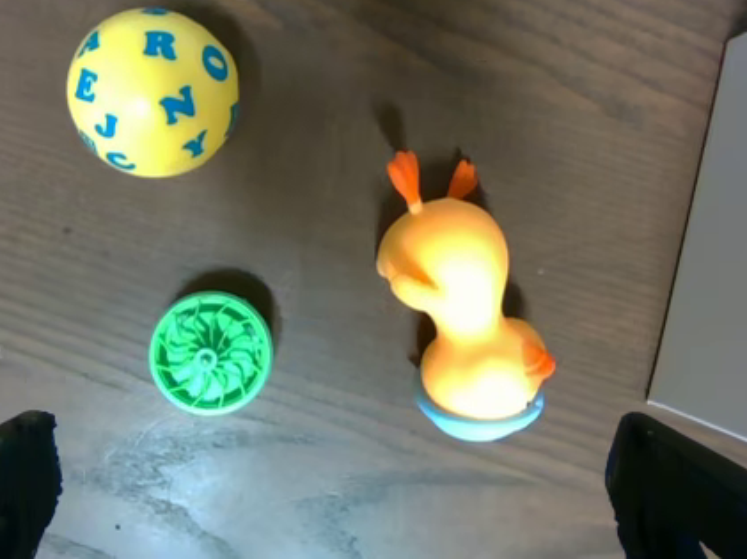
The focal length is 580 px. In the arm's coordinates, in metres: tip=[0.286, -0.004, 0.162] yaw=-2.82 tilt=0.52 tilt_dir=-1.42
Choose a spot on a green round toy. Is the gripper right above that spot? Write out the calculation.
Green round toy: pixel (210, 350)
Spot straight below the gripper: (286, 333)
Error right in the picture ≈ -0.032 m
Error up in the picture ≈ -0.004 m
Picture right, in the arm's axes = (cos(yaw), sin(yaw)) = (cos(-2.82), sin(-2.82)) = (-0.949, -0.316)
Picture up, in the arm's axes = (-sin(yaw), cos(yaw)) = (0.316, -0.949)
Move = error right × picture right + error up × picture up = -0.032 × (-0.949, -0.316) + (-0.004) × (0.316, -0.949) = (0.029, 0.014) m
Goal = tip + move = (0.286, -0.004) + (0.029, 0.014) = (0.315, 0.010) m
Length of the move = √(0.029² + 0.014²) = 0.032 m
Lined up (within 0.02 m)? 0.032 ≥ 0.02, so no
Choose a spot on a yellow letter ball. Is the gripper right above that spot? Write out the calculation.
Yellow letter ball: pixel (153, 91)
Spot straight below the gripper: (286, 333)
Error right in the picture ≈ -0.051 m
Error up in the picture ≈ 0.092 m
Picture right, in the arm's axes = (cos(yaw), sin(yaw)) = (cos(-2.82), sin(-2.82)) = (-0.949, -0.316)
Picture up, in the arm's axes = (-sin(yaw), cos(yaw)) = (0.316, -0.949)
Move = error right × picture right + error up × picture up = -0.051 × (-0.949, -0.316) + 0.092 × (0.316, -0.949) = (0.077, -0.071) m
Goal = tip + move = (0.286, -0.004) + (0.077, -0.071) = (0.363, -0.075) m
Length of the move = √(0.077² + (-0.071)²) = 0.105 m
Lined up (within 0.02 m)? 0.105 ≥ 0.02, so no
